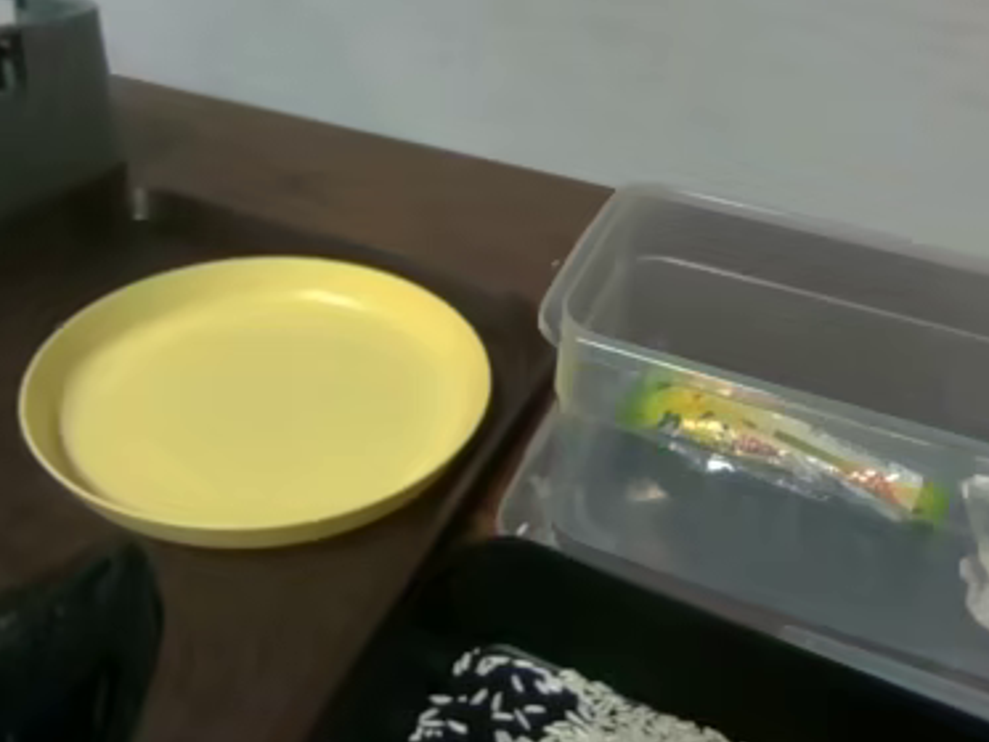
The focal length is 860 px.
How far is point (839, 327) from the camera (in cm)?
37.4
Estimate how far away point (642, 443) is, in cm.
35.9
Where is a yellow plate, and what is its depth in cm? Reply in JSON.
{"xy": [258, 393], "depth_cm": 37.5}
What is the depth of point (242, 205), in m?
0.538
